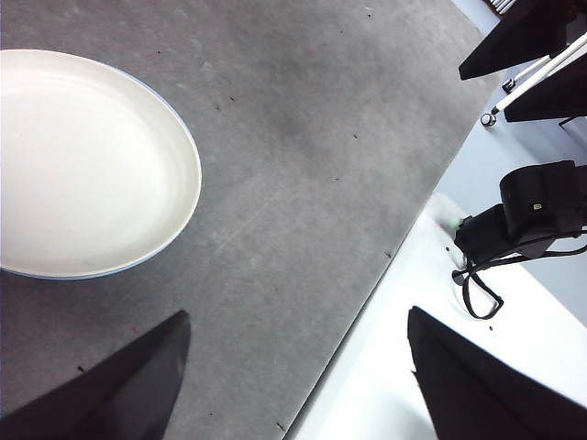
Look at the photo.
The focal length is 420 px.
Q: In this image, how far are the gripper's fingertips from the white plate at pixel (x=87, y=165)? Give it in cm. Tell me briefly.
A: Close to 28.3 cm.
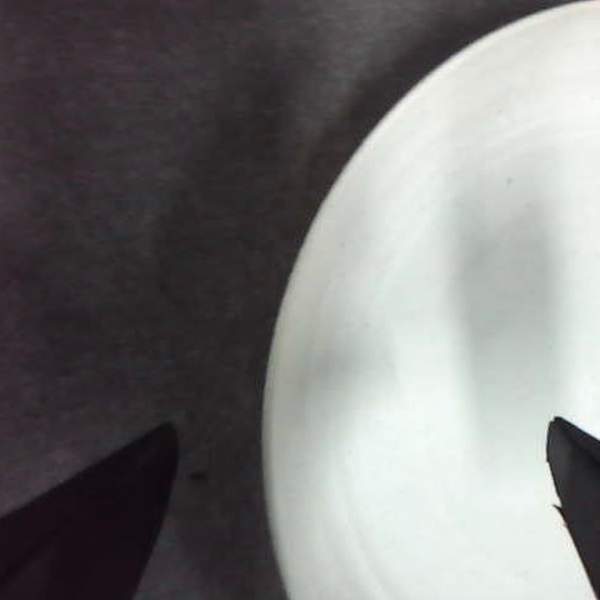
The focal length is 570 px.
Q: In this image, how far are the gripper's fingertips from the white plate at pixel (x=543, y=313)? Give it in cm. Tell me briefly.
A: Close to 6.3 cm.
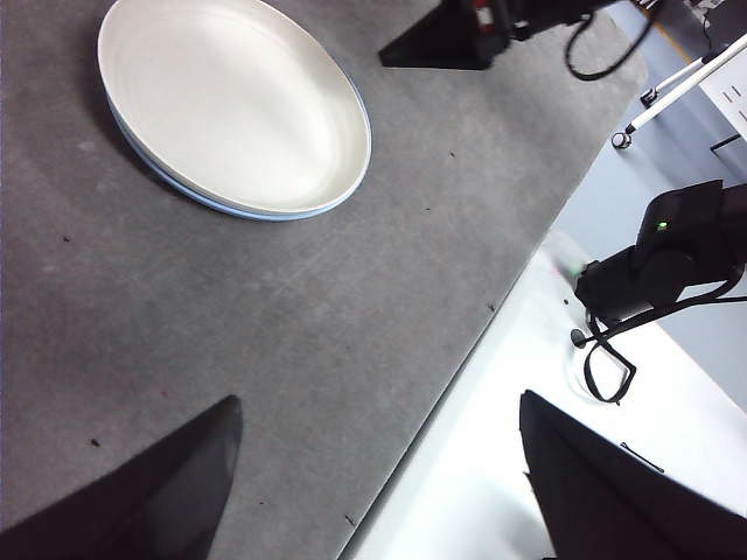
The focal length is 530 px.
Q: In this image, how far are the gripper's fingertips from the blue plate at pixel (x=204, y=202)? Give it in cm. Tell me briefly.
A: Close to 28.5 cm.
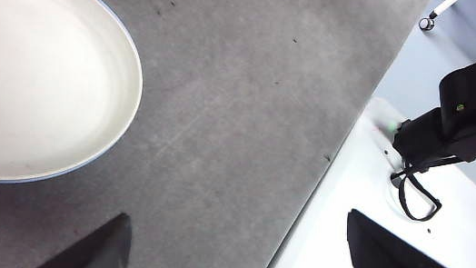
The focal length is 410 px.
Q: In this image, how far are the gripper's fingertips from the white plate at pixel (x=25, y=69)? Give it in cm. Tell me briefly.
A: Close to 28.1 cm.
